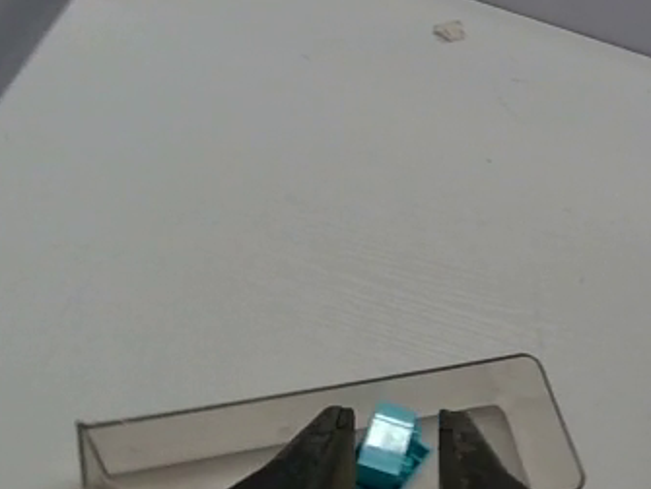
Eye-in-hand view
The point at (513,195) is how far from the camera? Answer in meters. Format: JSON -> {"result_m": 0.535}
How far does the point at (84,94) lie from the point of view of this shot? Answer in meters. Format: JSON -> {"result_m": 0.543}
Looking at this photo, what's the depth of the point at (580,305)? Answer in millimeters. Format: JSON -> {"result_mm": 486}
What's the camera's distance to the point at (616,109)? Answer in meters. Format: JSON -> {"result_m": 0.602}
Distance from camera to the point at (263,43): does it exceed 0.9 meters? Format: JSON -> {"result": false}
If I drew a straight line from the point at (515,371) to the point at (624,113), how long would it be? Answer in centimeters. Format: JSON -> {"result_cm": 26.6}
